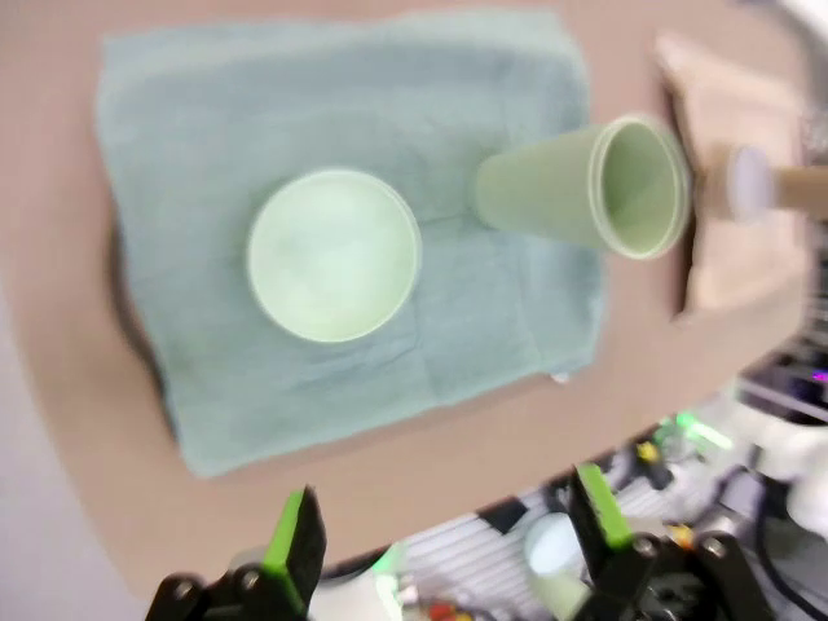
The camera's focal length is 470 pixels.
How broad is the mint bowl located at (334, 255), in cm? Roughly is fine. Roughly 13 cm.
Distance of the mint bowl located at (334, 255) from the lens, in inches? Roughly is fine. Looks like 14 in.
